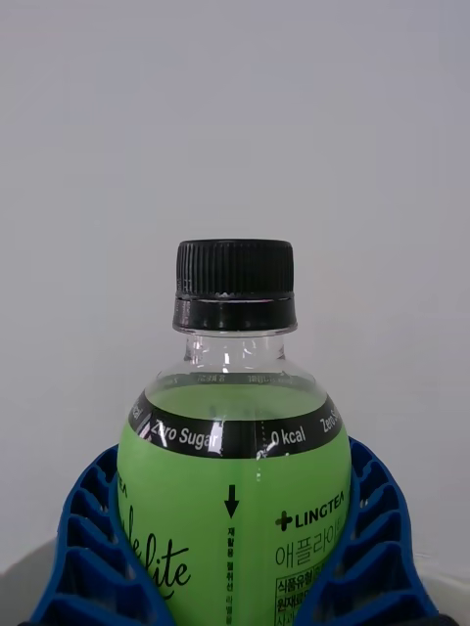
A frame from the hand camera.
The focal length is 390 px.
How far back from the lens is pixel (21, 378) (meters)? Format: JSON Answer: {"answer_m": 0.406}
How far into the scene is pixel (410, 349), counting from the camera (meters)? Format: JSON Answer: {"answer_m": 0.337}
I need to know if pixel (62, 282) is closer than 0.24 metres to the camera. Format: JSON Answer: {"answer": false}
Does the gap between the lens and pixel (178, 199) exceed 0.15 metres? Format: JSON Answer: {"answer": true}
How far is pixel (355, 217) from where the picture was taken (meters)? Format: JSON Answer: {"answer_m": 0.337}
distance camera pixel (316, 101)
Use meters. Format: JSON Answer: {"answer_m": 0.346}
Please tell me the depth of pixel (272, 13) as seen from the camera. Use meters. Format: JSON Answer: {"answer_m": 0.350}
